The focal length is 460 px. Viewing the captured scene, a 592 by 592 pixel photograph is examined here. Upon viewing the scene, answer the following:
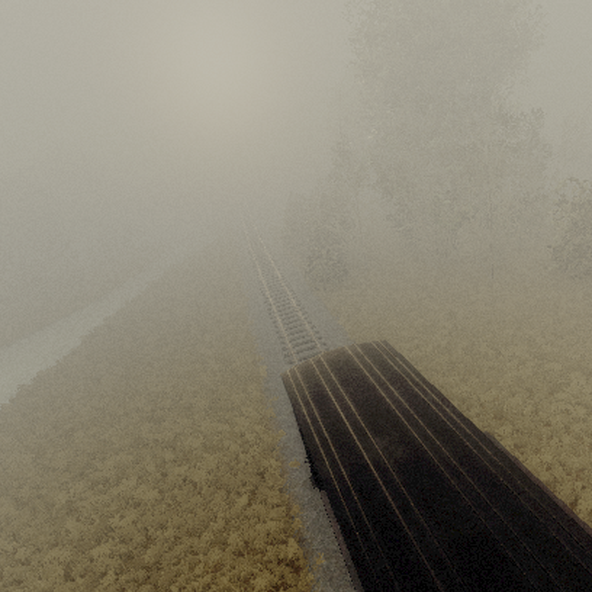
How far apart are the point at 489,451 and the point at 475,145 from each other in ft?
81.6

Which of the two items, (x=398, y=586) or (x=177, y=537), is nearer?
(x=398, y=586)

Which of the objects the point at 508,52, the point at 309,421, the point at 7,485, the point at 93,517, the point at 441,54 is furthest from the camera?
the point at 508,52

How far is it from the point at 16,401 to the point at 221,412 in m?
17.6

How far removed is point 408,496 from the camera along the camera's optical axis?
7.71m

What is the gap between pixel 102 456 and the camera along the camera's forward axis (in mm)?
21916

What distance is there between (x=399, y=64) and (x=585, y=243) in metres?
16.0

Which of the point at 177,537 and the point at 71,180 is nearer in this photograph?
the point at 177,537

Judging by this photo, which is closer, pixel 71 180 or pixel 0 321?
pixel 0 321

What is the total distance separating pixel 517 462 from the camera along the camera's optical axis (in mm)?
8158

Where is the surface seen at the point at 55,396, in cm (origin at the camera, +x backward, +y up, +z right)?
(-2977, -655, -1516)

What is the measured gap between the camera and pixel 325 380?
1250cm

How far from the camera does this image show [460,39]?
3171cm

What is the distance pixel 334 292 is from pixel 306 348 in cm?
1074

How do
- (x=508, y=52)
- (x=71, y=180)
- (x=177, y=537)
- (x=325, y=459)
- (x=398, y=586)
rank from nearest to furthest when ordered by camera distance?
(x=398, y=586) → (x=325, y=459) → (x=177, y=537) → (x=508, y=52) → (x=71, y=180)

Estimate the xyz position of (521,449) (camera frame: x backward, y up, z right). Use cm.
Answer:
(-1468, -516, 760)

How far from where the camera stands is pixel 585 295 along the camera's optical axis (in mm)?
24574

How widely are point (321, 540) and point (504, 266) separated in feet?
80.1

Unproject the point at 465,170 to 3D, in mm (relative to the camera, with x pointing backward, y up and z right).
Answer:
(-31829, 8229, 11430)

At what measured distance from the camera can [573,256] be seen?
2614cm
